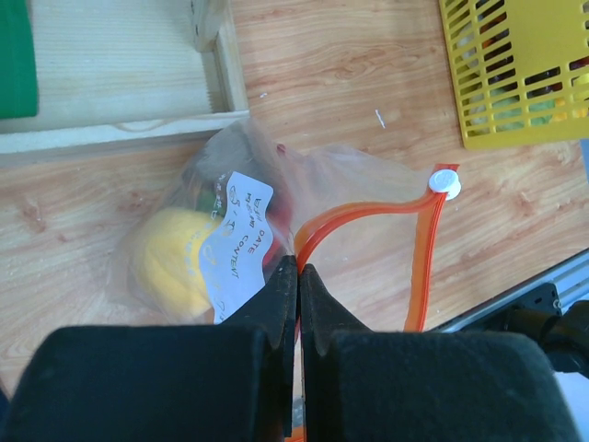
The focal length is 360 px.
Pixel column 409, row 231 appears at a camera distance of 484mm.
From the look of it, pixel column 525, row 33 is 381mm from the camera.
The distance between the lens and pixel column 314, row 87 is 436mm.
In the real scene, pixel column 314, row 87 and pixel column 381, row 226 are separated by 194mm, point to point.
The front-to-back separation from pixel column 53, row 229 back to pixel column 570, row 308 is 109mm.
The distance between the lens and pixel column 381, row 226 is 469mm.
